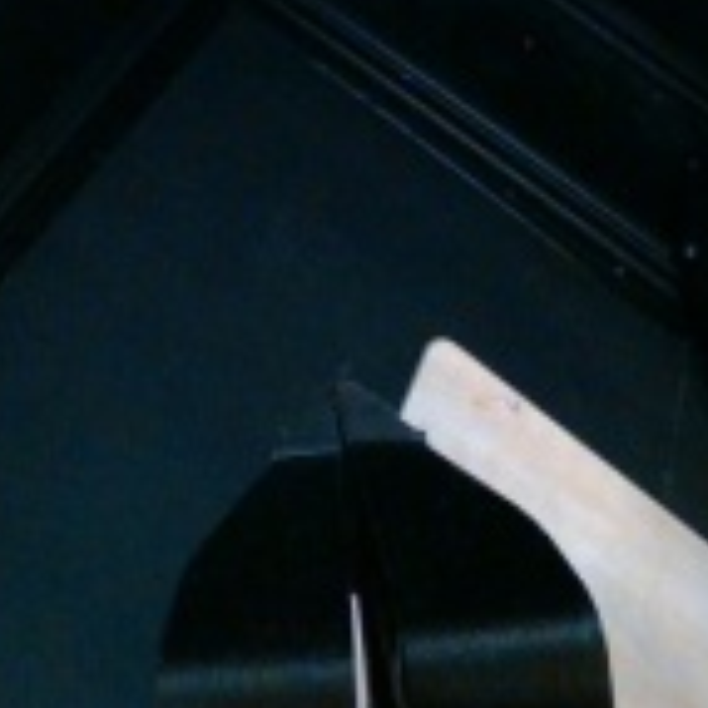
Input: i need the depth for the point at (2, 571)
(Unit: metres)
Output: about 0.304 m
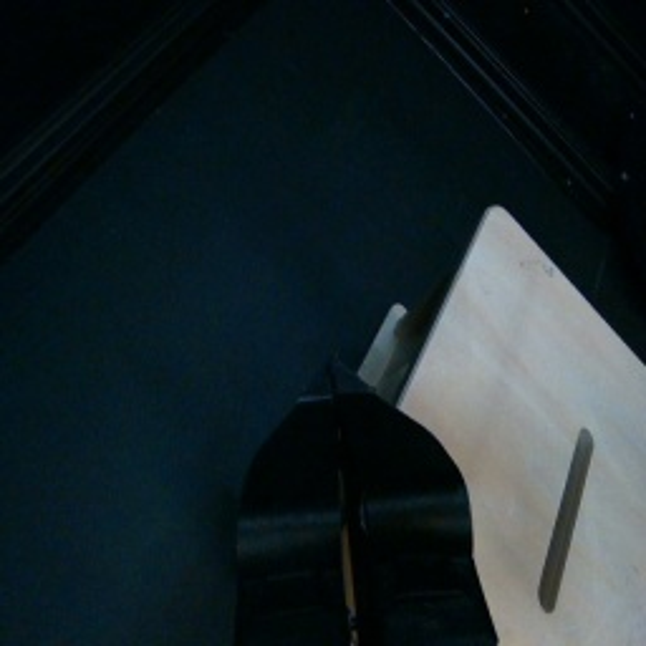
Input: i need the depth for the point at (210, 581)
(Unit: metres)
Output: about 0.203 m
